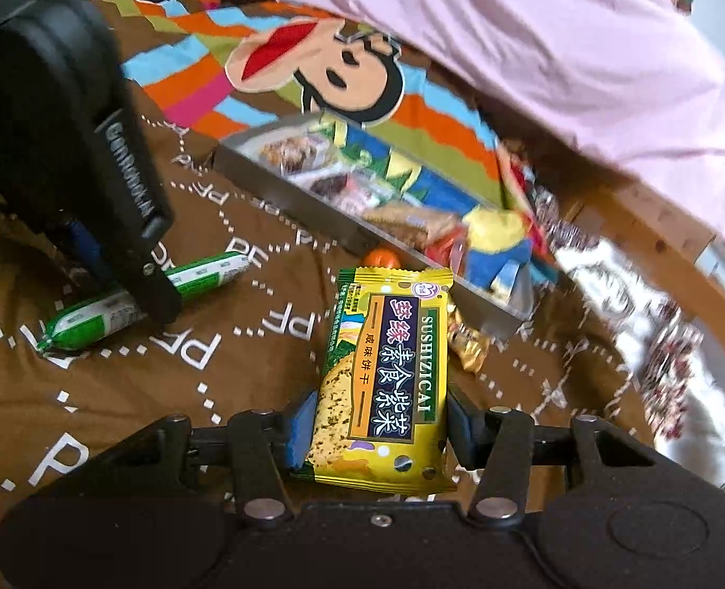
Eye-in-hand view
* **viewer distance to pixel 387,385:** 5in
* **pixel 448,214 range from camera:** 15in
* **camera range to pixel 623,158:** 26in
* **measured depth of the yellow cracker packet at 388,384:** 5in
